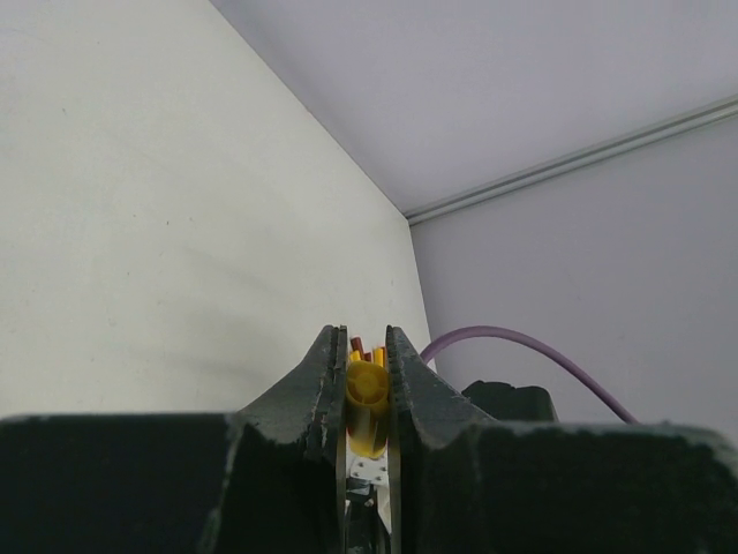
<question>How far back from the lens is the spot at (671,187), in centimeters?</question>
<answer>82.2</answer>
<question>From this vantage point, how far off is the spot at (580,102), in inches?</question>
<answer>30.5</answer>
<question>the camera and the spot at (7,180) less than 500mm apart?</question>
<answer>Yes</answer>
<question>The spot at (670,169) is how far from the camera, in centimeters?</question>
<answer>83.2</answer>
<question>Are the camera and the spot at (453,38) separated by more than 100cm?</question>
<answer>No</answer>
